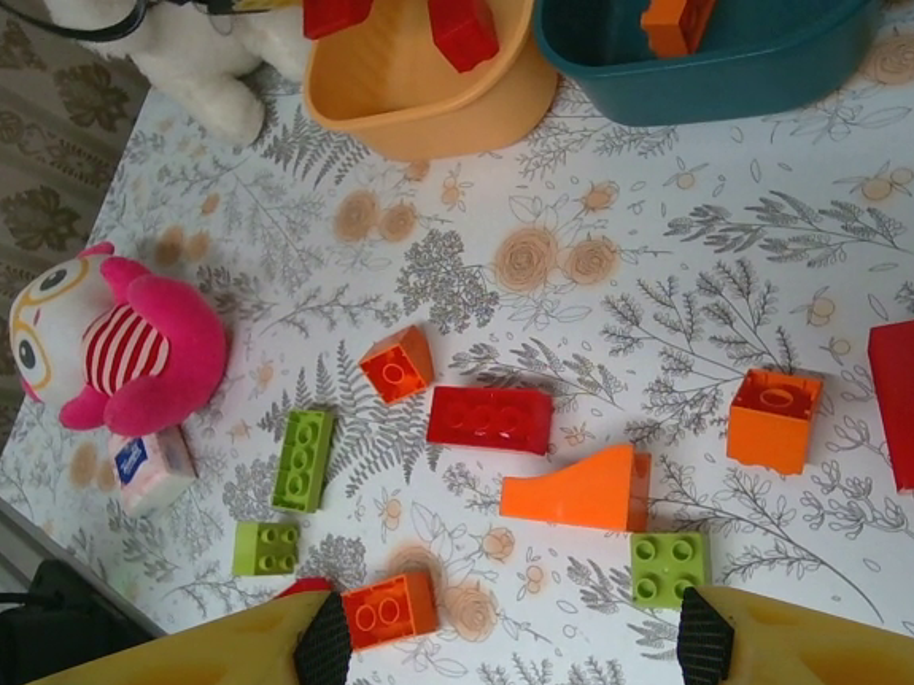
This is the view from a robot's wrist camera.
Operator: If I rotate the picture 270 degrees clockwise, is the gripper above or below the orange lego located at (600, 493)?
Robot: below
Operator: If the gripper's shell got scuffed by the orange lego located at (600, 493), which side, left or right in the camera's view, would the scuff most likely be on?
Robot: right
